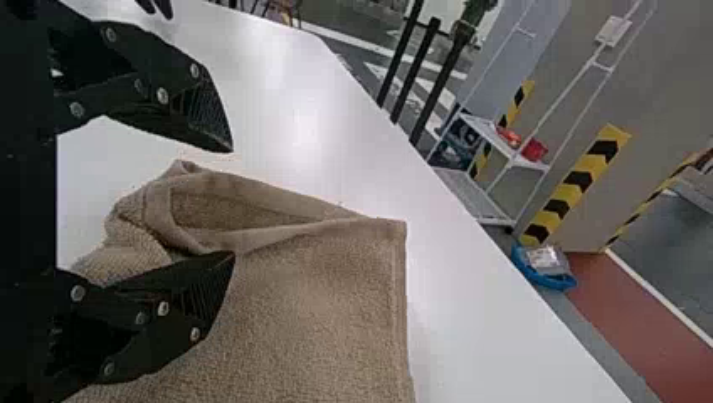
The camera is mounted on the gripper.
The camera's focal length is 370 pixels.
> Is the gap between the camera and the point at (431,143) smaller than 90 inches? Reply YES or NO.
NO
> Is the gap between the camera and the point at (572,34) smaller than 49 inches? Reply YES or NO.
NO
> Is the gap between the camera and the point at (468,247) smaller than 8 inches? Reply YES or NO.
NO
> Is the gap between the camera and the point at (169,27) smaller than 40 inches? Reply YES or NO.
YES
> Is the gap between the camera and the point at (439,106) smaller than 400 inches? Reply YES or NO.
YES
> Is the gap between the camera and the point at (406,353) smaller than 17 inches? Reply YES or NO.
YES
